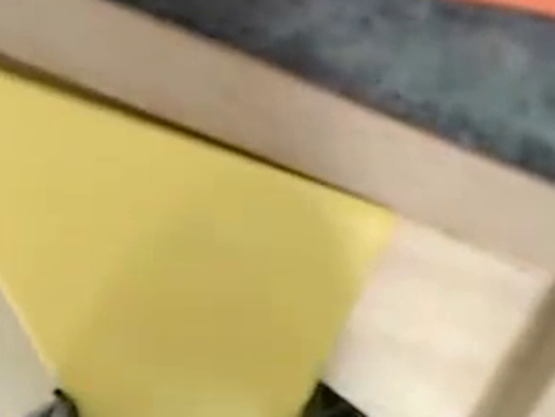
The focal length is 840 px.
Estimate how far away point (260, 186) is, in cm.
10.5
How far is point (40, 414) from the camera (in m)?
0.115
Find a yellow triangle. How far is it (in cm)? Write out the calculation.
Location: (180, 275)
Edge pixels: (22, 322), (275, 169)
Apparent span = sqrt((275 - 22)^2 + (322 - 169)^2) = 296 px
Actual span ≈ 3.9 cm
Depth = focal length * actual span / apparent span = 840 * 3.9 / 296 = 11.1 cm
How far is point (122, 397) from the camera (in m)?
0.119
